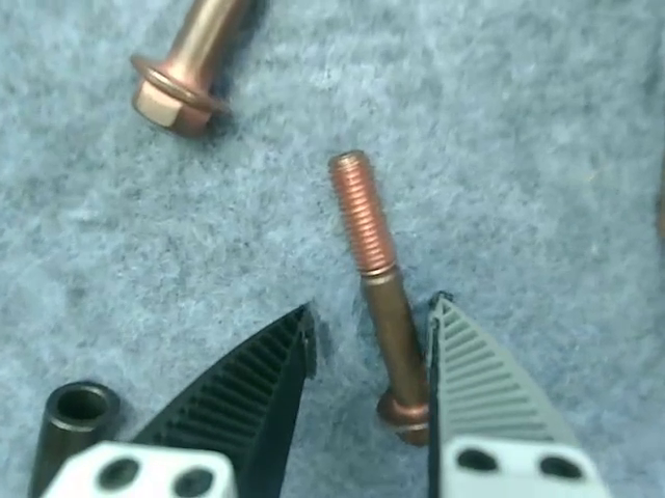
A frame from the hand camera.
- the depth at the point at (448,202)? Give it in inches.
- The camera is 4.4 in from the point at (448,202).
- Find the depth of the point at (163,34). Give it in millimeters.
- Close to 100 mm.
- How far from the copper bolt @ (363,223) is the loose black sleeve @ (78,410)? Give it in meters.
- Just about 0.091 m.
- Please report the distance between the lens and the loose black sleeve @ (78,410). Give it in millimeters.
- Close to 125 mm.
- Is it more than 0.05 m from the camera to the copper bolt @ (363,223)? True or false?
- True
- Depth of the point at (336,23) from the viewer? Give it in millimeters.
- 99 mm from the camera.
